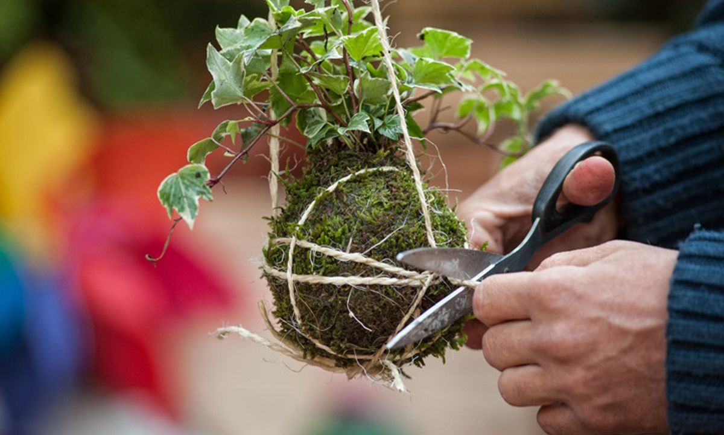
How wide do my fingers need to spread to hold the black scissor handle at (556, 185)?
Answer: About 0.034 m
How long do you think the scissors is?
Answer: About 0.157 m
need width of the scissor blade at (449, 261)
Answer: About 0.014 m
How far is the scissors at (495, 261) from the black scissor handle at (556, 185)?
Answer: About 0.063 m
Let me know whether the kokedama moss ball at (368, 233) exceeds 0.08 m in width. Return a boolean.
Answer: True
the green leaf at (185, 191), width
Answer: About 0.029 m
